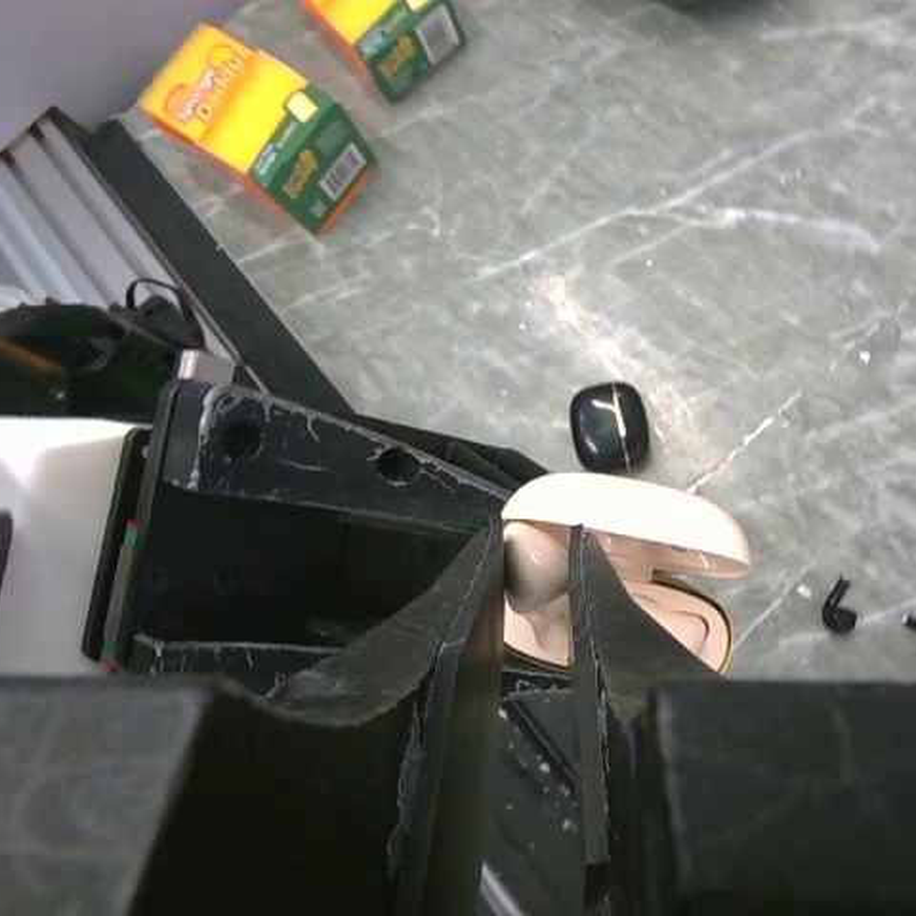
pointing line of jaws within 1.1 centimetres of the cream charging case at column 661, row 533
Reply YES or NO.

NO.

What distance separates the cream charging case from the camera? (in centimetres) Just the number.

15.1

